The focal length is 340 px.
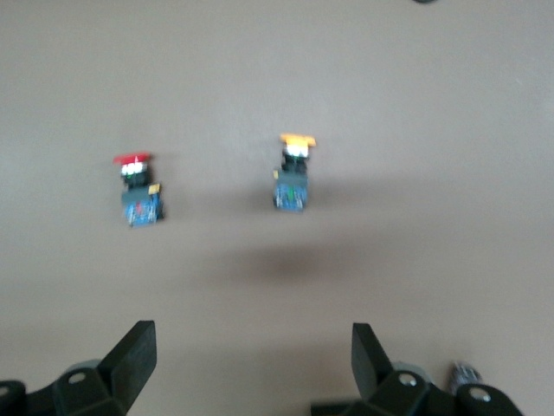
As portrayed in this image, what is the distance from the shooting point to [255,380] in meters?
0.425

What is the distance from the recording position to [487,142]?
1.230 ft

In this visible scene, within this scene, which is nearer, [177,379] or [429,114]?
[429,114]

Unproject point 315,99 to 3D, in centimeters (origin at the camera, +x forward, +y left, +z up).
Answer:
(37.3, -4.0, 12.3)

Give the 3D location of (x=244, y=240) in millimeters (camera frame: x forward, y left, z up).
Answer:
(399, 41, -37)

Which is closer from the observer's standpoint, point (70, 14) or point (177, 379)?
point (70, 14)

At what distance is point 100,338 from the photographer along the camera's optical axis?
1.384ft

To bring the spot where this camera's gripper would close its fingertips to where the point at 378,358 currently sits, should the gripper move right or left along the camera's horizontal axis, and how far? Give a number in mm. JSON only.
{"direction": "right", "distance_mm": 46}

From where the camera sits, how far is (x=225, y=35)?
366mm

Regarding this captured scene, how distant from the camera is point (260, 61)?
36.9cm

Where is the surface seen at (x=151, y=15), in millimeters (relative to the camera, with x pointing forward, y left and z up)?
(364, 141, 213)

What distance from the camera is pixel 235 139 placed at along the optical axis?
38.2 centimetres

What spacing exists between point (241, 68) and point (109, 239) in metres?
0.255

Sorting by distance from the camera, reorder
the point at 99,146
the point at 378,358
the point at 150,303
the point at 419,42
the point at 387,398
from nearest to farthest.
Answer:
the point at 387,398, the point at 378,358, the point at 419,42, the point at 99,146, the point at 150,303

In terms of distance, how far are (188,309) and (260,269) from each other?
104 mm

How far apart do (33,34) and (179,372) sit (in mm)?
433

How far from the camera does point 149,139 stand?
0.385 metres

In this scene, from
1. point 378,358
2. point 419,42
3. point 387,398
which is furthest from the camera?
point 419,42

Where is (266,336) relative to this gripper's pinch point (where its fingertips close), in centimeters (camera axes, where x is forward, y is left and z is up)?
(25.2, 0.5, -9.9)

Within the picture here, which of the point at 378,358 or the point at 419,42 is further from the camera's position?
the point at 419,42

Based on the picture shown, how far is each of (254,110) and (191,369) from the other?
33.0 cm

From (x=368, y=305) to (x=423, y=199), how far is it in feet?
0.467

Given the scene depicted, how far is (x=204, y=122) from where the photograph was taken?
1.247ft

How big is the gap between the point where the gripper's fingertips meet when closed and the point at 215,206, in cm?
24.7

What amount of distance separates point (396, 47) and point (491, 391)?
35.8cm

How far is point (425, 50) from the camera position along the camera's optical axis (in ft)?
1.188

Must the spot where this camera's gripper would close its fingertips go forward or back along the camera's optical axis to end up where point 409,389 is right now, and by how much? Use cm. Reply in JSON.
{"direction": "back", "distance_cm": 6.4}
